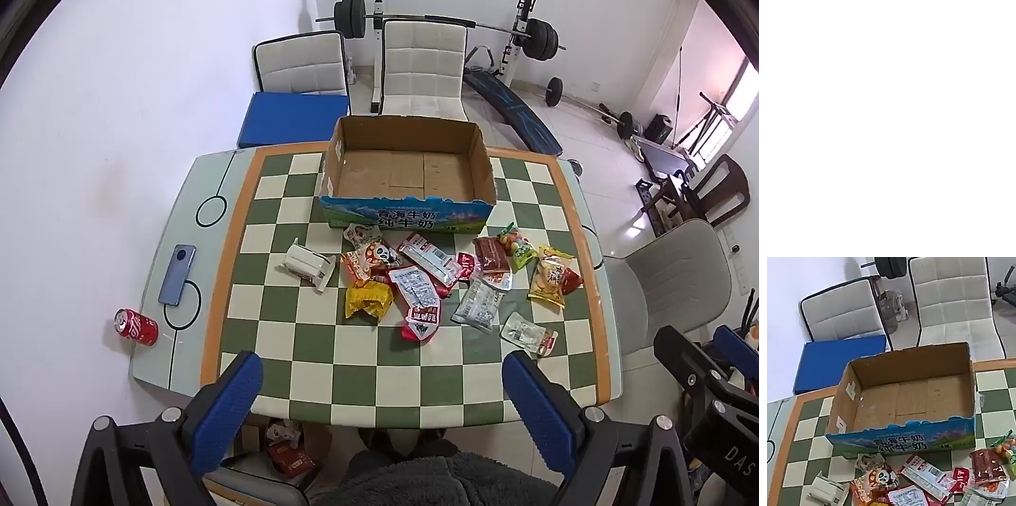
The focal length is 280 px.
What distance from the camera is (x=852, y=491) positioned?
562 mm

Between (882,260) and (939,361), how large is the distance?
1.342 meters

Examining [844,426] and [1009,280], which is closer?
[844,426]

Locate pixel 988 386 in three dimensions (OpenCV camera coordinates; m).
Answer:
(0.247, 0.009, 0.687)

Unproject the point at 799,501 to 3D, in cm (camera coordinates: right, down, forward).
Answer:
(-24.6, 27.5, 62.3)

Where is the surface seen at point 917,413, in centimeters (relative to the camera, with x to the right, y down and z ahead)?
(6.4, 7.8, 68.2)

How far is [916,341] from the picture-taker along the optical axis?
6.963 feet

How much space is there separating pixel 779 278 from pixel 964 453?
1146 mm

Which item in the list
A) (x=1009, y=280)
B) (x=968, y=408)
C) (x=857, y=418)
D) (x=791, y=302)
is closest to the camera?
(x=968, y=408)

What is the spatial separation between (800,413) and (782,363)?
1.443ft

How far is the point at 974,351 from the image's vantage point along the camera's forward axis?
1241 millimetres

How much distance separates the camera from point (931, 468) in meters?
0.562

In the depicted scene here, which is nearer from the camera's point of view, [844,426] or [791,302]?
[844,426]

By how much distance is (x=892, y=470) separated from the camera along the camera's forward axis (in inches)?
23.28

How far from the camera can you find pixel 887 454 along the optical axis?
2.019ft

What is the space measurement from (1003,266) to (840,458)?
80.09 inches

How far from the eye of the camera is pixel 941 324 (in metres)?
1.469

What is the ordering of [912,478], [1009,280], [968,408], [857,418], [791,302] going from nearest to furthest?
[912,478] < [968,408] < [857,418] < [791,302] < [1009,280]

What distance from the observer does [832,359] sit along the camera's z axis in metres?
1.304

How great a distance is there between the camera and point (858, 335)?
4.613 ft

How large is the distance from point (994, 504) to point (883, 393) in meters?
0.427

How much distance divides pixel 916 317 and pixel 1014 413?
190.0cm

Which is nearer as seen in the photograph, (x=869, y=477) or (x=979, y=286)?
(x=869, y=477)
